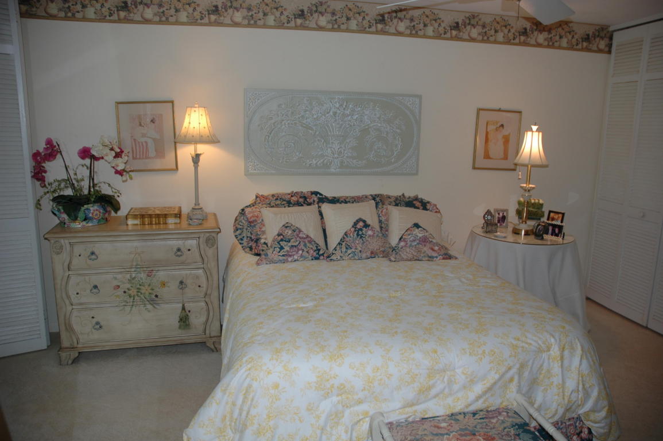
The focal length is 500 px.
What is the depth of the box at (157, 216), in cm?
338.6
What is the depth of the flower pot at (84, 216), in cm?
336.2
